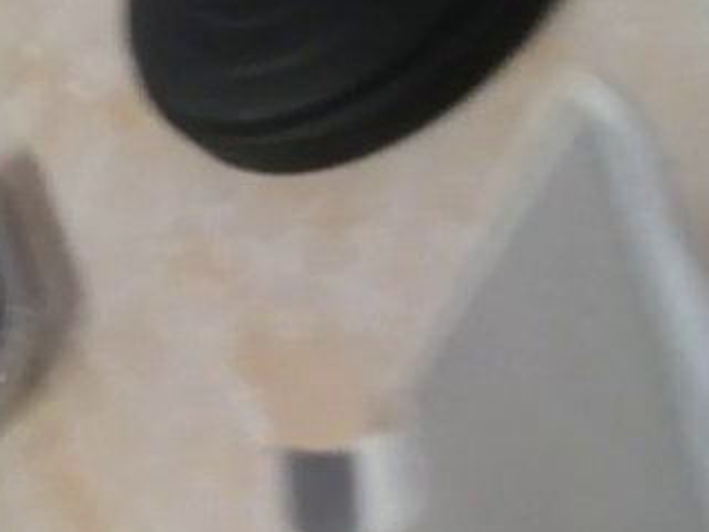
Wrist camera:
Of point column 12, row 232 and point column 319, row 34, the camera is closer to point column 319, row 34.
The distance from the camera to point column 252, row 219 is 223 mm.
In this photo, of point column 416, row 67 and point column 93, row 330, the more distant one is point column 93, row 330.
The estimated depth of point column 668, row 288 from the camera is 90 mm.
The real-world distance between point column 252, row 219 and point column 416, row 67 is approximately 47 mm.
